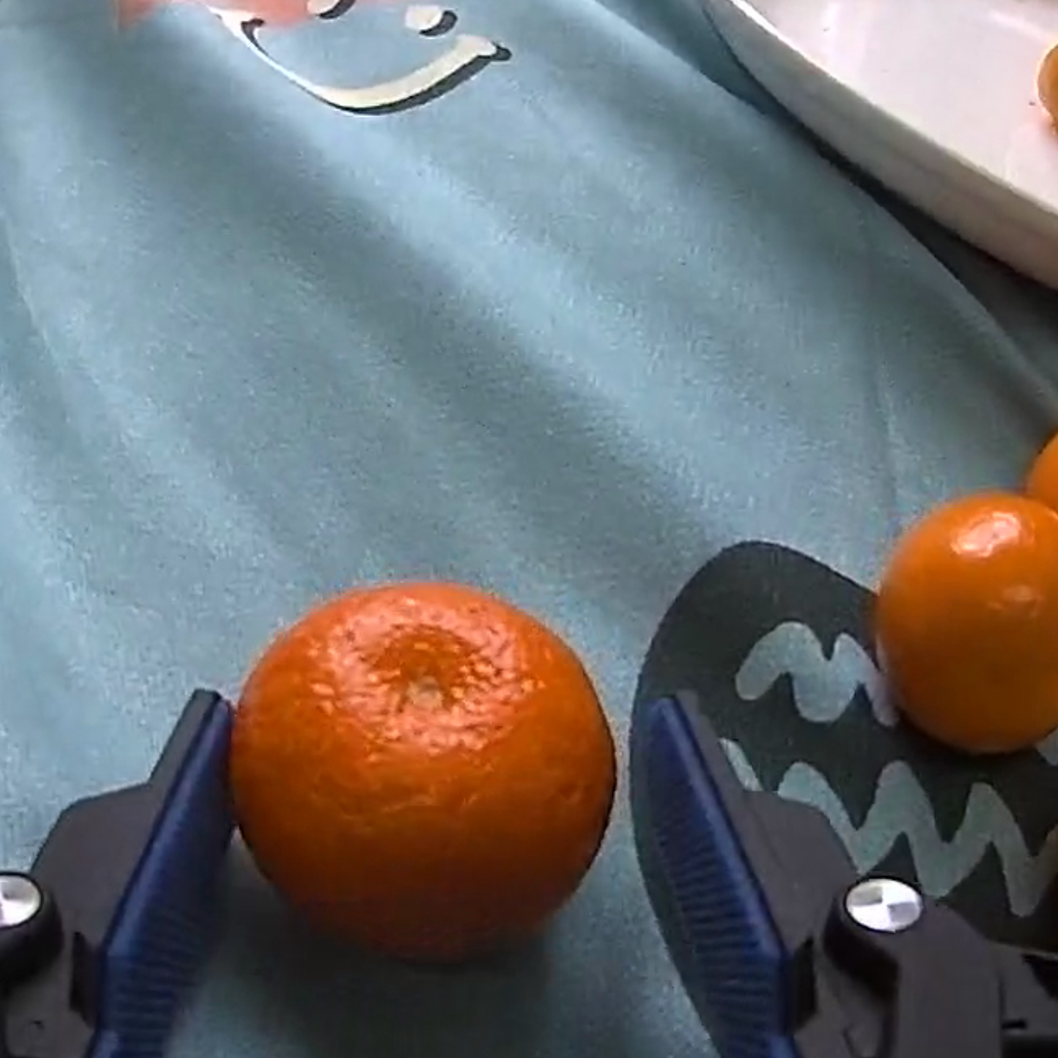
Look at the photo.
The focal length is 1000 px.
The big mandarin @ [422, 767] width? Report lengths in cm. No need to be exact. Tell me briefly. Measured across, the big mandarin @ [422, 767] comes to 4 cm.
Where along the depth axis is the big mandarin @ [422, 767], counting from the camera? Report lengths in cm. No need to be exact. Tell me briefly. The big mandarin @ [422, 767] sits 10 cm from the camera.
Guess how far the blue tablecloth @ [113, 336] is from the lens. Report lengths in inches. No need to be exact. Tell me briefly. Looking through the camera, the blue tablecloth @ [113, 336] is about 7 in away.
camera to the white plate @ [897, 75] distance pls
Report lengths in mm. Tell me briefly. The white plate @ [897, 75] lies at roughly 253 mm from the camera.
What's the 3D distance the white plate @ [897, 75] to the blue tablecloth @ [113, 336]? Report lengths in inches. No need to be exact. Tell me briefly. The Euclidean distance from the white plate @ [897, 75] to the blue tablecloth @ [113, 336] measures 9 in.
